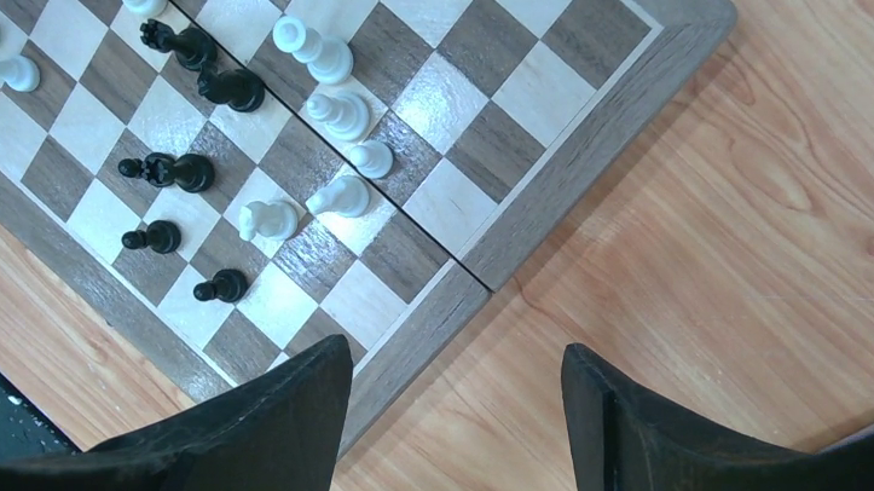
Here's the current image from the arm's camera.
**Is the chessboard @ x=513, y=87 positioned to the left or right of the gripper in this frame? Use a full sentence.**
Relative to my fingers, the chessboard @ x=513, y=87 is on my right.

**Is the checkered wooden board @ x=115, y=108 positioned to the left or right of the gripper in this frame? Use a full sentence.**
Relative to my fingers, the checkered wooden board @ x=115, y=108 is on my left.

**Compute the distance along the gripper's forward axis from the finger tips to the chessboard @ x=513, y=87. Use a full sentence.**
The forward distance from the fingertips along the gripper's axis to the chessboard @ x=513, y=87 is 11.4 centimetres.

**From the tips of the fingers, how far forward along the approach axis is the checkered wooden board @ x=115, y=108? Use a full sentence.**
Only counting the approach direction, the checkered wooden board @ x=115, y=108 is forward of the fingertip plane by 13.3 centimetres.

